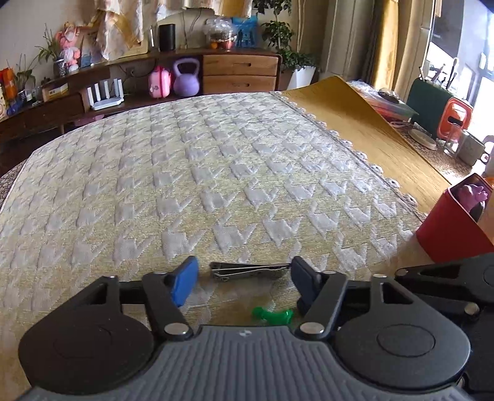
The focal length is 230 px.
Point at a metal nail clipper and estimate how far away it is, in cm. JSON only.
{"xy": [247, 269], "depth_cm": 15.9}
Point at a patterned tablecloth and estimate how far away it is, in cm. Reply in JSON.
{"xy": [216, 173], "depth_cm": 25.2}
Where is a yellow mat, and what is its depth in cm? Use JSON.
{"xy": [370, 130], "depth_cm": 40.1}
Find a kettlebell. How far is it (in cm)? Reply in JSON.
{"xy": [185, 77], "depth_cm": 129.8}
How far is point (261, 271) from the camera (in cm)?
16.1
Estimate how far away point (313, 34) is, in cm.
133.4
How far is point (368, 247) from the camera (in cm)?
18.7
